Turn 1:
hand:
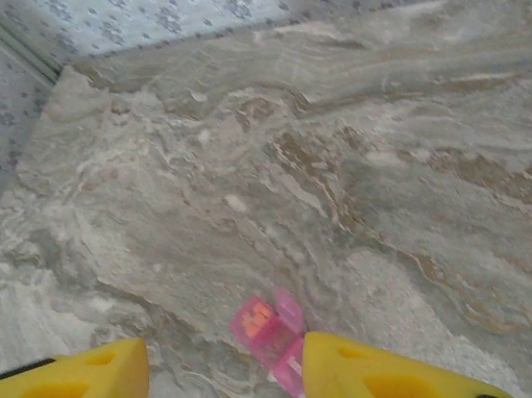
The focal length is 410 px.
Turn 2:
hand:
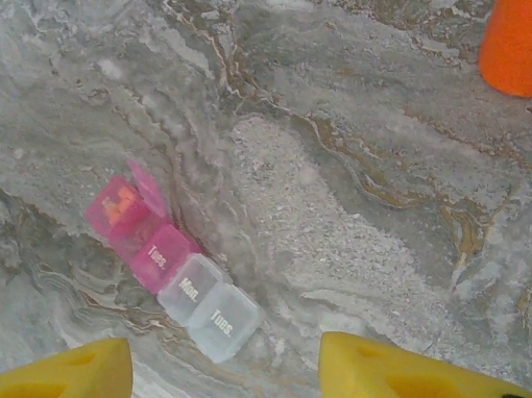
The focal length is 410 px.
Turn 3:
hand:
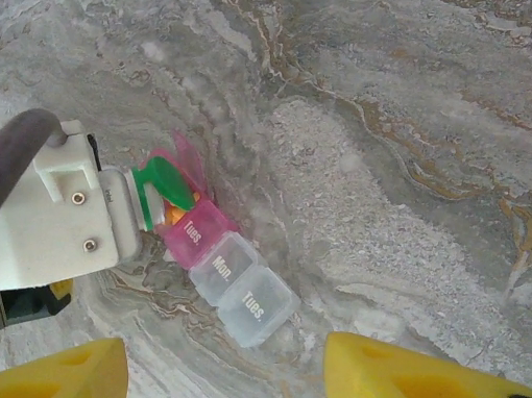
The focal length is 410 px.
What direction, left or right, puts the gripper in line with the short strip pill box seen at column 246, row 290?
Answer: right
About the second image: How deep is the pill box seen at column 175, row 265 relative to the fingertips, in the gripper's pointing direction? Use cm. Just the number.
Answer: 14.3
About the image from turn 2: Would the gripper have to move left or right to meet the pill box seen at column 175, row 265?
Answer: left
